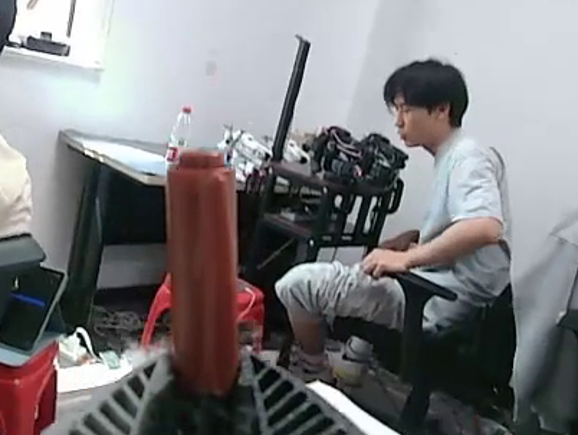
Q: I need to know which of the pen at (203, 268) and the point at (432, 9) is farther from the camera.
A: point at (432, 9)
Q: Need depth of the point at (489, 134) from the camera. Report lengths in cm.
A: 290.7
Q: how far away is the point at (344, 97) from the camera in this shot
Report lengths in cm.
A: 329.8
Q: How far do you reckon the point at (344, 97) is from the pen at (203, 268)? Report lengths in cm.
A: 325.2
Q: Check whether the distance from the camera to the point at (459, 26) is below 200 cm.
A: No
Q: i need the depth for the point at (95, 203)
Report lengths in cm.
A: 253.2
